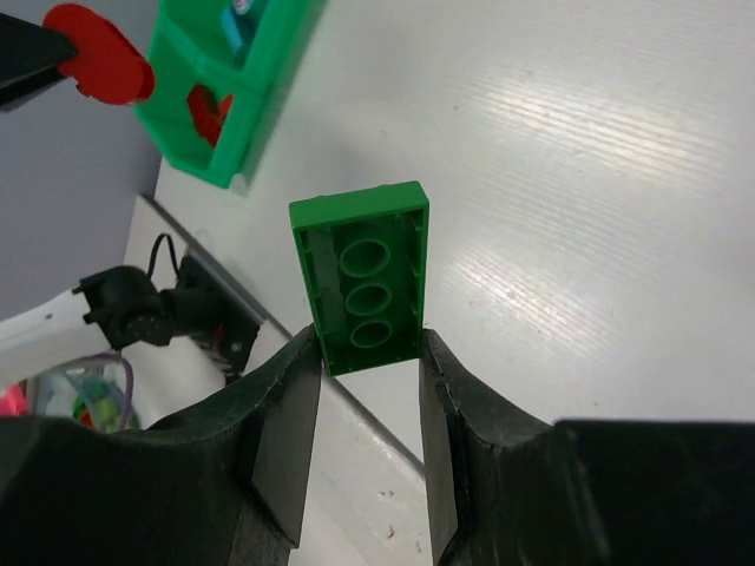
What gripper opening do I need for the flat green lego seen at [363, 277]? No need to be exact.
About 3 cm.
the depth at the flat green lego seen at [363, 277]? No need to be exact.
About 12 cm.
